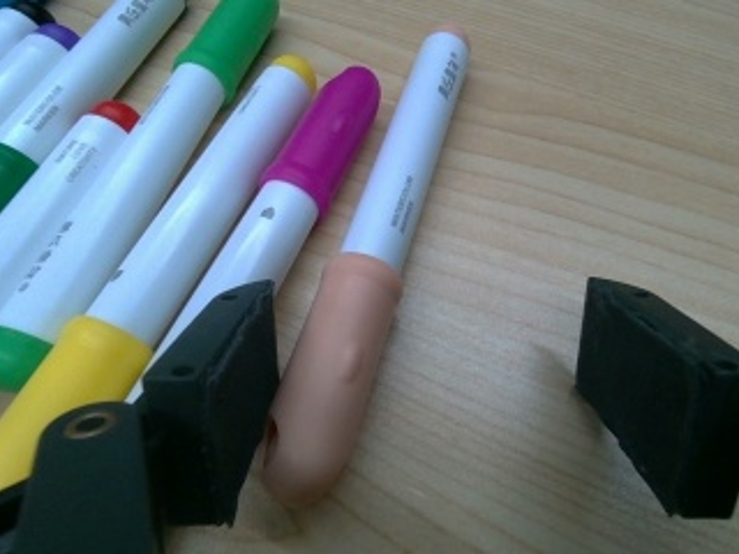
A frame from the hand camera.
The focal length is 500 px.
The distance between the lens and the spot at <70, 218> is 0.112 meters.
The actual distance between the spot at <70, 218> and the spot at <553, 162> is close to 0.122 meters.
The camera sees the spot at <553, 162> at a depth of 0.139 meters.
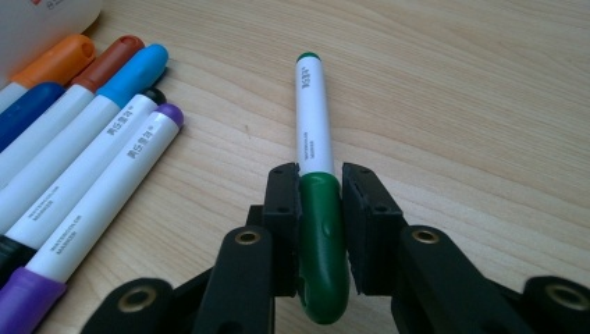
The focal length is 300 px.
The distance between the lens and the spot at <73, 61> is 0.173 meters.
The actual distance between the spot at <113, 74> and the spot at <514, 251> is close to 0.215 meters.
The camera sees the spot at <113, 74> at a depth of 0.165 meters.
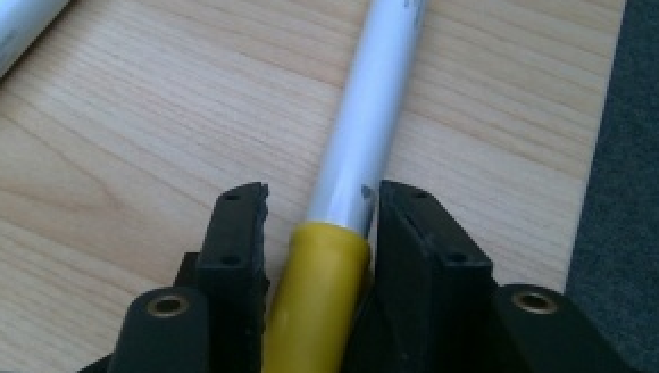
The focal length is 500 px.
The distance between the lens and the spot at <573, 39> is 0.158 meters.
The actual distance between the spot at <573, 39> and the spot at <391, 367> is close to 0.116 meters.
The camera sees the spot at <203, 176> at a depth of 0.121 meters.
